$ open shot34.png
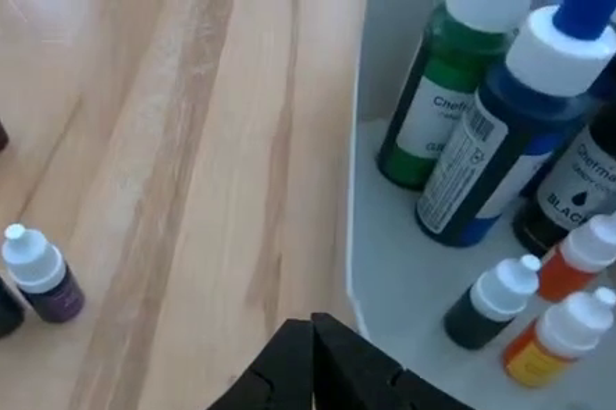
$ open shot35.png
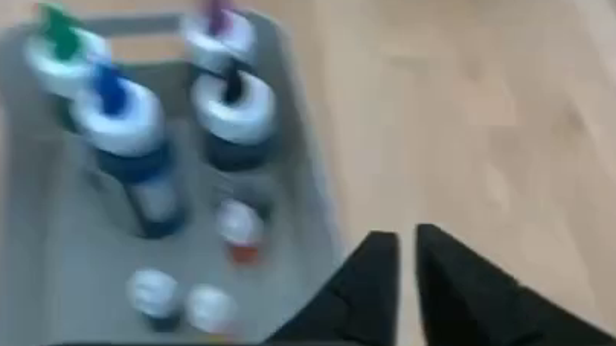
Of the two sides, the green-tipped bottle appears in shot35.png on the left.
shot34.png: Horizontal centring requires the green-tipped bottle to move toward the left.
